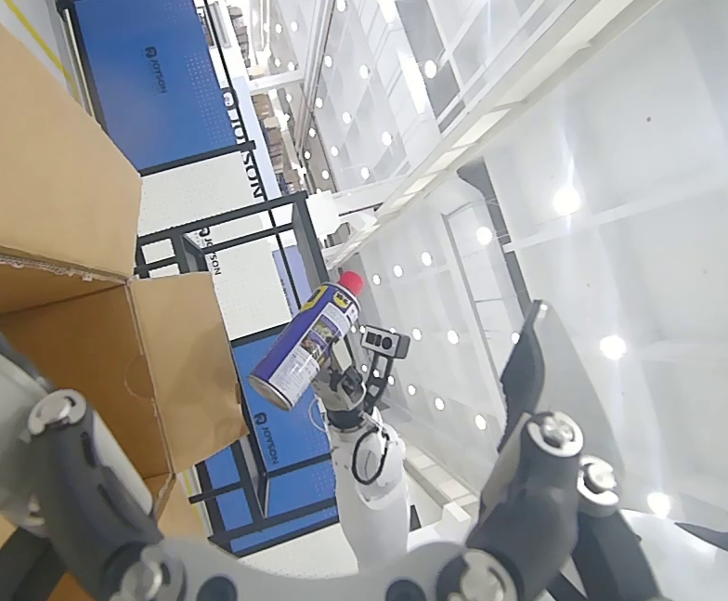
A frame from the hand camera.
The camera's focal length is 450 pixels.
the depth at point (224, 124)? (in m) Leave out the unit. 3.24
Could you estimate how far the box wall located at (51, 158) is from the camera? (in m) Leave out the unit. 0.26
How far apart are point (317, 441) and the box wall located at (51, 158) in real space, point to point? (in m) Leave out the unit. 3.19
